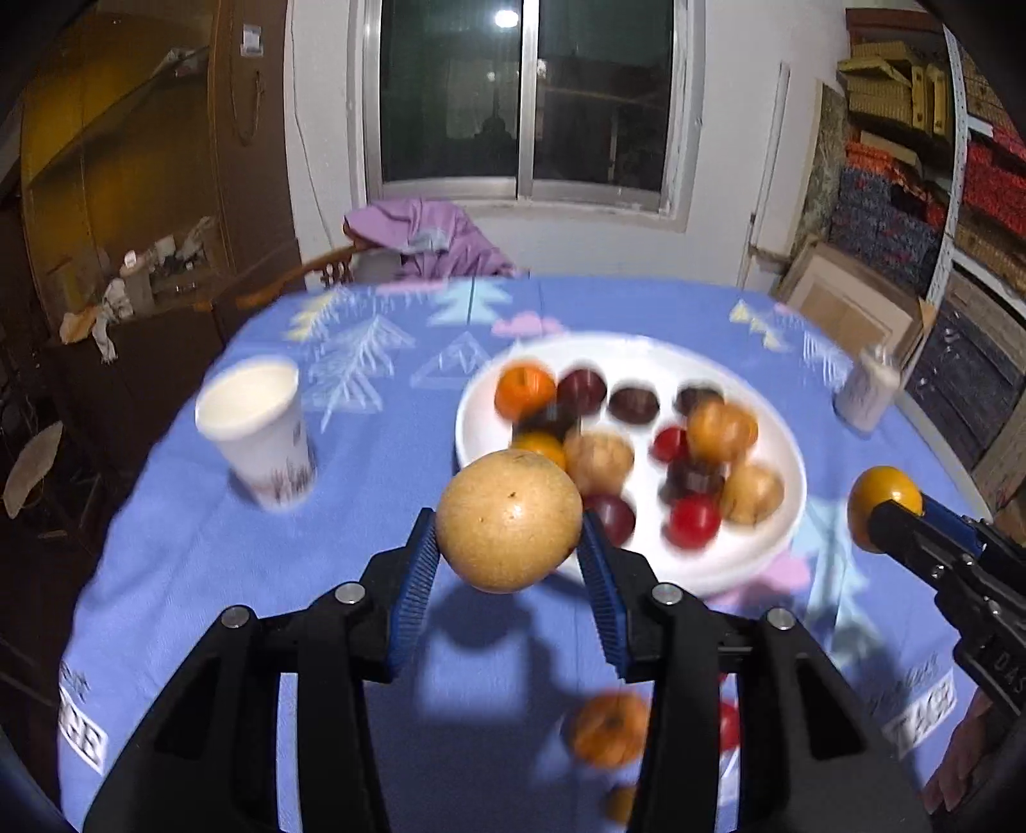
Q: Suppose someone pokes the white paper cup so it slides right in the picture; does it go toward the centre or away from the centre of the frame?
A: toward the centre
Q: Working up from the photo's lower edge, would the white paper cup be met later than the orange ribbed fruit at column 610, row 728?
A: yes
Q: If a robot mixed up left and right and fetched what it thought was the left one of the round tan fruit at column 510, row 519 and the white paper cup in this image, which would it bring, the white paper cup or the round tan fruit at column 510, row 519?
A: the round tan fruit
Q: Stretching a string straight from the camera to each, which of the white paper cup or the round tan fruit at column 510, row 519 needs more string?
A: the white paper cup
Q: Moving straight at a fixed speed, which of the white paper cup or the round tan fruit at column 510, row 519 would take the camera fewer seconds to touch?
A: the round tan fruit
